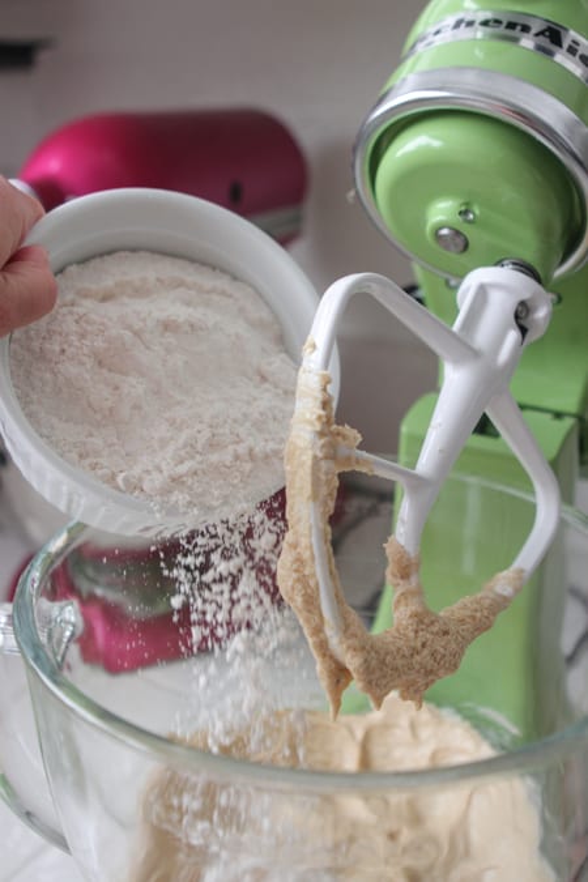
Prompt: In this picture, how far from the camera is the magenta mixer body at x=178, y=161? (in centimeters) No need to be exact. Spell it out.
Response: one hundred forty-seven centimetres

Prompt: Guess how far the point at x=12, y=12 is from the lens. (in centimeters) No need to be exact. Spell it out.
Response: one hundred eighty-six centimetres

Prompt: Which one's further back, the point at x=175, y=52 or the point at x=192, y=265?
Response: the point at x=175, y=52

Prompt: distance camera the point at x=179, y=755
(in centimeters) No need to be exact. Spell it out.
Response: eighty-two centimetres

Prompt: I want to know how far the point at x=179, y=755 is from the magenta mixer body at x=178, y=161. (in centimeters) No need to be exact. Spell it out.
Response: eighty centimetres

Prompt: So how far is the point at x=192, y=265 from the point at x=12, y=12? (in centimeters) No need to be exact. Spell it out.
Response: ninety-six centimetres

